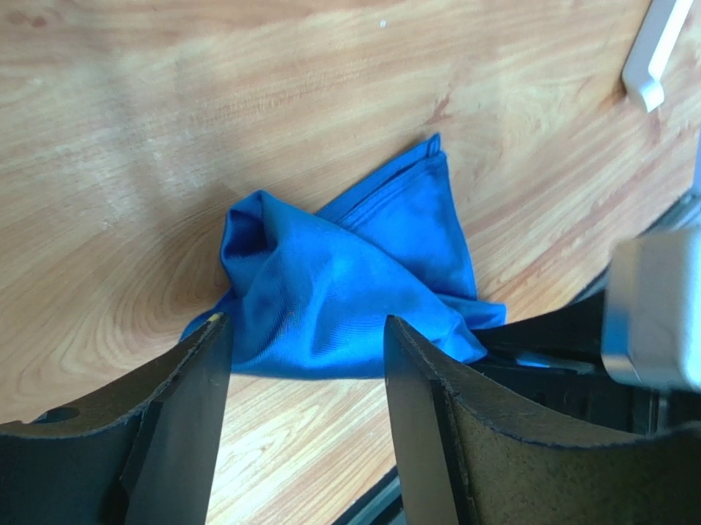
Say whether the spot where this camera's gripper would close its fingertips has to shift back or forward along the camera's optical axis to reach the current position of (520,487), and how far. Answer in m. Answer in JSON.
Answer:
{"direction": "back", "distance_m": 0.093}

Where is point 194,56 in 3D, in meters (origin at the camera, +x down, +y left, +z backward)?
(-0.072, 0.055, -0.161)

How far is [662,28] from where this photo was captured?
0.412 metres

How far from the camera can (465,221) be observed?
30.0 cm

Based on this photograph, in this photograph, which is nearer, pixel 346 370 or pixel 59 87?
pixel 59 87

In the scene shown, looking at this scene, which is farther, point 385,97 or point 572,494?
point 385,97

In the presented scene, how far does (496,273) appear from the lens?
13.41 inches

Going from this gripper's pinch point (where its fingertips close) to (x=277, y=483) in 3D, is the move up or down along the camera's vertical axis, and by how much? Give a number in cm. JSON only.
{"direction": "down", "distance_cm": 9.0}

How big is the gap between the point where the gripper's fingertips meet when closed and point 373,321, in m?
0.054

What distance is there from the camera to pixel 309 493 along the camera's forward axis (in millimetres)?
251

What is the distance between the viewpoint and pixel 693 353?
4.65 inches

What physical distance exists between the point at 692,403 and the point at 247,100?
0.612 ft

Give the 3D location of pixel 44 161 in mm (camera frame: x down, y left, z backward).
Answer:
(-31, 93, -136)

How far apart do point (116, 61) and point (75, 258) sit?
6.5 centimetres

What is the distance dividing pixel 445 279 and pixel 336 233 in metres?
0.108

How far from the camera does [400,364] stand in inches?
4.82

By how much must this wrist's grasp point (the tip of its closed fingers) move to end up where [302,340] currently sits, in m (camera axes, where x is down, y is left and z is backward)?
(0.008, 0.004, -0.022)

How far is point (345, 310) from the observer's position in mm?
190

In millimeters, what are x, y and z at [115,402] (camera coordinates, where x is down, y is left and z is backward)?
(24, 40, -76)

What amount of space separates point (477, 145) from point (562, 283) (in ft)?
0.624

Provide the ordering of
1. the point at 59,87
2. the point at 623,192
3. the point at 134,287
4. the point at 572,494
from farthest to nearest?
1. the point at 623,192
2. the point at 134,287
3. the point at 59,87
4. the point at 572,494

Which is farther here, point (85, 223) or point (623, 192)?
point (623, 192)

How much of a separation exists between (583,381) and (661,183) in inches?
18.59

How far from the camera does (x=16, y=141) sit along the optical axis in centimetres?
13.0

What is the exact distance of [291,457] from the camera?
0.236 metres

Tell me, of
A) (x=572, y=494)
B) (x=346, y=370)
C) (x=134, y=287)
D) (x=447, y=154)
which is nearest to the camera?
(x=572, y=494)

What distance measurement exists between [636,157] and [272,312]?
453 millimetres
